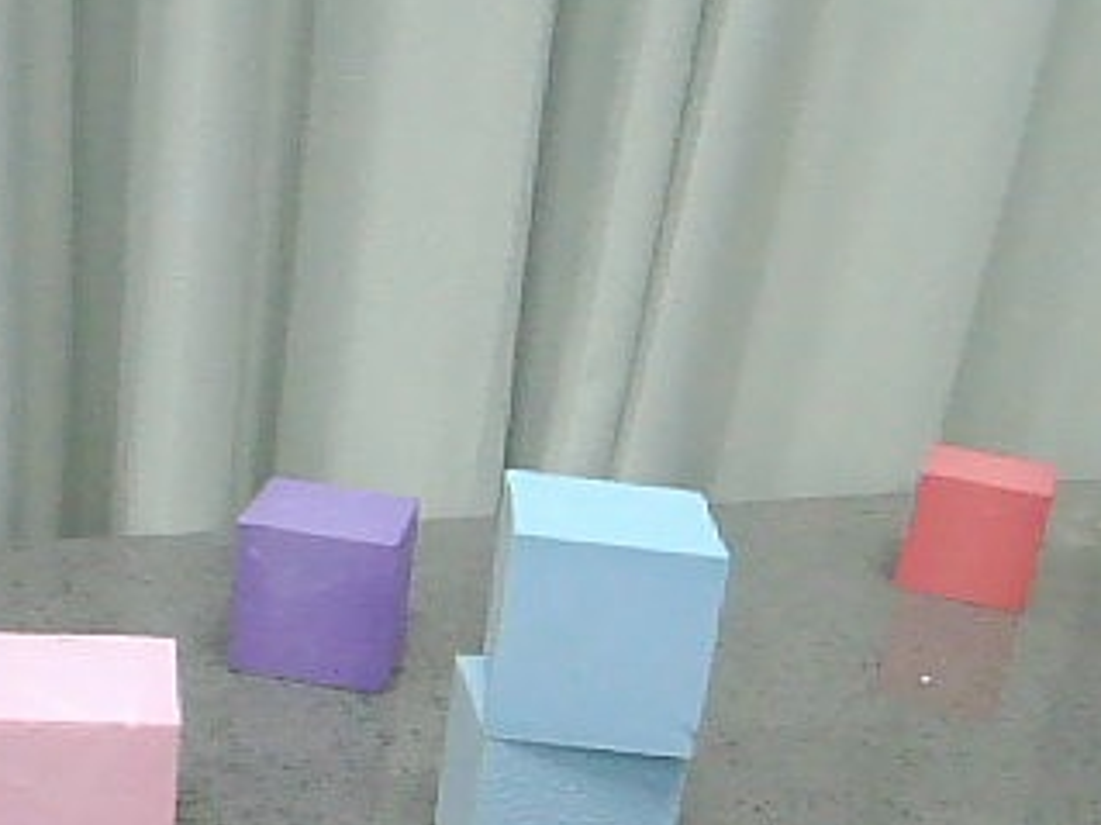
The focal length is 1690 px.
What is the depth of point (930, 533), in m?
0.815
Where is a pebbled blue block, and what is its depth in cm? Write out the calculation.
Position in the image: (609, 591)
Edges: (590, 745), (620, 485)
Size in pixels = sqrt((620 - 590)^2 + (745 - 485)^2) = 262 px
Real size: about 7.7 cm
Distance = focal length * real size / size in pixels = 1690 * 7.7 / 262 = 49.7 cm
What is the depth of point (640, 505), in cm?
48.2
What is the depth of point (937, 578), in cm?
82.1
